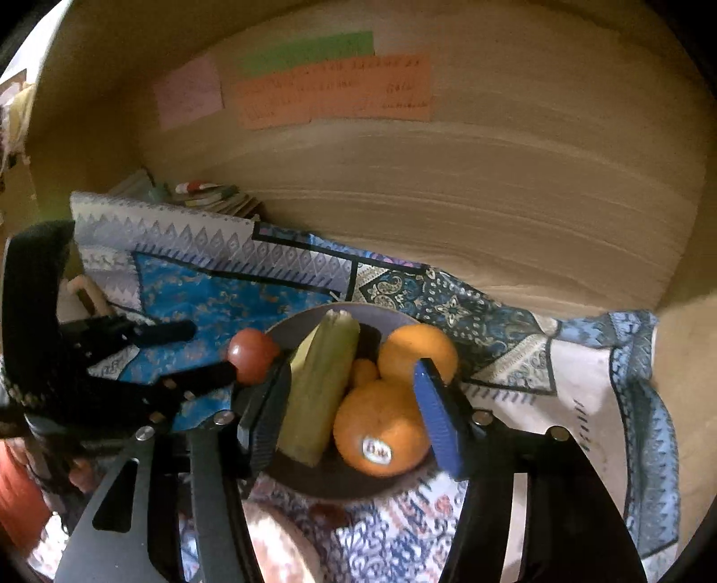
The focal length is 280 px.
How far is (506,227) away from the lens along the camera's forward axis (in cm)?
22.9

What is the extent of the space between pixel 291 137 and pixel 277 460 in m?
0.301

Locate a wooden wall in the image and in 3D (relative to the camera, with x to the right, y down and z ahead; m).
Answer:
(448, 180), at (0.089, -0.107, 0.226)

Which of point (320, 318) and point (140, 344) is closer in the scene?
point (140, 344)

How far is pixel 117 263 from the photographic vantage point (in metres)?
0.237

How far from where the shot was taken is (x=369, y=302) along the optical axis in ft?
1.036

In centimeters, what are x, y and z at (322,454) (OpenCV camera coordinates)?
(-2.0, 11.0, 17.1)

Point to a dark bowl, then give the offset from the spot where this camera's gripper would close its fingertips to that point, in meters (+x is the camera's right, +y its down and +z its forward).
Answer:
(385,316), offset (0.034, -0.017, 0.148)

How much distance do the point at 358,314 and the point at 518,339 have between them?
18.0 cm

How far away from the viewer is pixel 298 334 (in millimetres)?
275

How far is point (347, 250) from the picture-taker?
0.994ft

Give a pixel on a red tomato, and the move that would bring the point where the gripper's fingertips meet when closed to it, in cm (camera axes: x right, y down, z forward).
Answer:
(251,354), offset (-8.0, 0.8, 7.7)

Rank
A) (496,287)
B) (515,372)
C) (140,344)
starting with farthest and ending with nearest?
(496,287)
(515,372)
(140,344)

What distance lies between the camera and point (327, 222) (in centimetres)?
31.1

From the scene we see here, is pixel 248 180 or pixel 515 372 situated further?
pixel 248 180

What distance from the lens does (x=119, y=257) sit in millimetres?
232

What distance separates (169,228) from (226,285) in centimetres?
9.1

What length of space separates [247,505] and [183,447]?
13.4 centimetres

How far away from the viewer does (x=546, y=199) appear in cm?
19.3

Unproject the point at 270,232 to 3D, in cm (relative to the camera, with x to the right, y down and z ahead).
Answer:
(-8.7, -7.0, 28.6)
